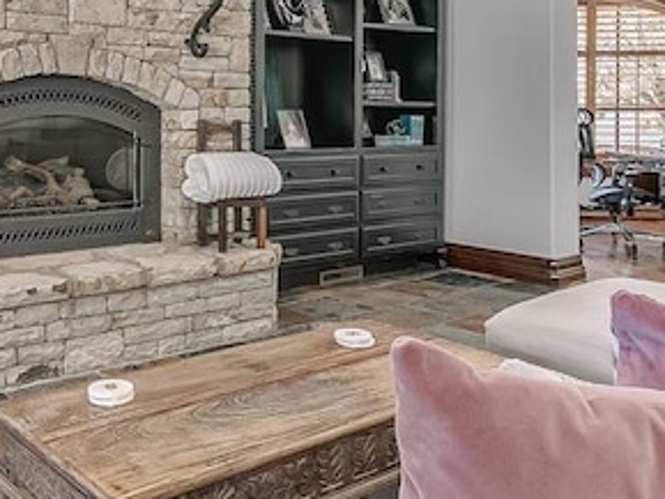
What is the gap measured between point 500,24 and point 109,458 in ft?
14.7

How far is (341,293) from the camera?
4906 millimetres

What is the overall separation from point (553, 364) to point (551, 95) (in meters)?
2.96

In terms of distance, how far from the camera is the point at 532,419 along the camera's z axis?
81 centimetres

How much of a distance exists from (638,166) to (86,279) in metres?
5.39

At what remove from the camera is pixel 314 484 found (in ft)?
5.74

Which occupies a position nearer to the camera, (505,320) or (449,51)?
(505,320)

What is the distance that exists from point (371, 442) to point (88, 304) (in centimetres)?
183

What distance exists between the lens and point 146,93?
12.3ft

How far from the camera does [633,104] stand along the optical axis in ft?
29.3

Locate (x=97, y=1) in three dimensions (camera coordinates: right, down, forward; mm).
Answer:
(-1100, -1160, 3490)

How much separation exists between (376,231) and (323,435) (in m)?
3.63

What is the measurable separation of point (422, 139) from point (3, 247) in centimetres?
314

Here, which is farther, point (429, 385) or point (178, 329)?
point (178, 329)

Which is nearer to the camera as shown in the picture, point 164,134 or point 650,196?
point 164,134

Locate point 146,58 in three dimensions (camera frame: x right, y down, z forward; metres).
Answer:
(-0.92, -0.93, 3.72)

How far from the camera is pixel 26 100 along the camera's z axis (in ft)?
11.1

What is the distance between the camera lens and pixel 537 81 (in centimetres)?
514

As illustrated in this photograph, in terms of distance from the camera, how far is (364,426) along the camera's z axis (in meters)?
1.81

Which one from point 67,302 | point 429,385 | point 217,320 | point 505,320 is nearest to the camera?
point 429,385

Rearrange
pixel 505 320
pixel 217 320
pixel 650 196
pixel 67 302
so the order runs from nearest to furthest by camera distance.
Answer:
pixel 505 320, pixel 67 302, pixel 217 320, pixel 650 196

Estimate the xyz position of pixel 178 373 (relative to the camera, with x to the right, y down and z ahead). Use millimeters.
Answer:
(-397, 310, 2043)

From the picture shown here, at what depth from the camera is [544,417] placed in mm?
815
